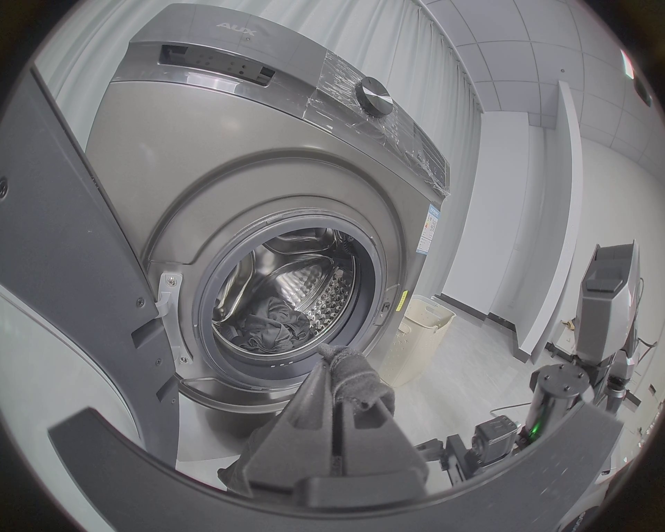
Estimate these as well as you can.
I'd like the distance from the camera to the point at <298, 103>. Measure in centimetres.

approximately 14.9 cm

Give an estimate of the distance between the point at <223, 204> and the point at <361, 176>. Measure in centimetres.

approximately 18.1 cm

Tell which is farther away: the point at <379, 320> or the point at <253, 372>.

the point at <379, 320>

Of the point at <361, 176> and the point at <223, 204>, which has the smaller depth?

the point at <223, 204>

camera to the point at <228, 366> distance pls
Measure in centimetres.

approximately 22.4 cm

Quick one: depth of the point at <463, 207>? Measure in centimetres.

approximately 181.9 cm

If I drew a straight line from the point at <379, 320> to the point at <463, 207>, how long would it be? Measure in centimetres.

approximately 220.5 cm

